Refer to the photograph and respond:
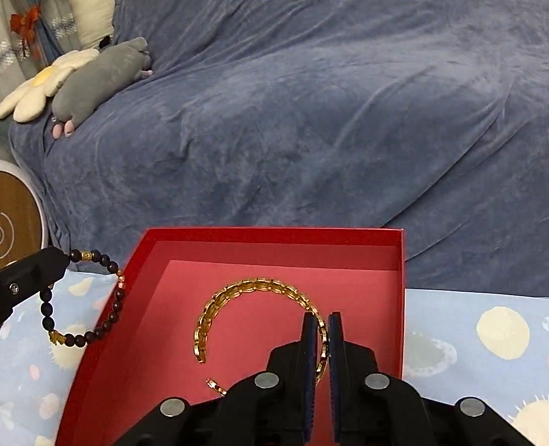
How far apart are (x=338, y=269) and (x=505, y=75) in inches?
23.87

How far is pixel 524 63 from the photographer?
472mm

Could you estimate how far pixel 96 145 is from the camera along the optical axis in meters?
0.776

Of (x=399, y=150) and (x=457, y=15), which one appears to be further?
(x=457, y=15)

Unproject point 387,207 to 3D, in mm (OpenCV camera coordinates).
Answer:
(229, -33, 595)

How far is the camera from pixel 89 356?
20.8cm

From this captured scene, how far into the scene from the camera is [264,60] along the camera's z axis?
2.452ft

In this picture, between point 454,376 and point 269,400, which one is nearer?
point 269,400

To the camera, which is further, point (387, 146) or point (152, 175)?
point (152, 175)

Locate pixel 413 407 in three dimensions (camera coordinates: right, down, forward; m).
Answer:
(0.033, 0.046, 0.060)

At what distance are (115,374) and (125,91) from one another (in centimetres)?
100.4

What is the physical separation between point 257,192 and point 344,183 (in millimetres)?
198

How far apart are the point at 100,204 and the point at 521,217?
1150 millimetres

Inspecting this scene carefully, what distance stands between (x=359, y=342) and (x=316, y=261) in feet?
0.255

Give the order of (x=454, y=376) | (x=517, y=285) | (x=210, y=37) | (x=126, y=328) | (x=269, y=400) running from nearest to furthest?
(x=269, y=400), (x=454, y=376), (x=126, y=328), (x=517, y=285), (x=210, y=37)

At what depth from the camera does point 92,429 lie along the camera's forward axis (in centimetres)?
18.8

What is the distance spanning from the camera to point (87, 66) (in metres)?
0.867

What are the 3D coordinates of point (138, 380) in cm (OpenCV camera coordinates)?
(-12.6, 13.4, 22.7)

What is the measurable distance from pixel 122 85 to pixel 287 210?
818 millimetres

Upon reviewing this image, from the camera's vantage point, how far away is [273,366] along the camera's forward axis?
0.293 ft

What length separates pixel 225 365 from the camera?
0.725 ft

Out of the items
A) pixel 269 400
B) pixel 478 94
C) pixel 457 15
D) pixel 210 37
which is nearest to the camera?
pixel 269 400

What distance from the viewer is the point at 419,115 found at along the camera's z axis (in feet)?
1.633
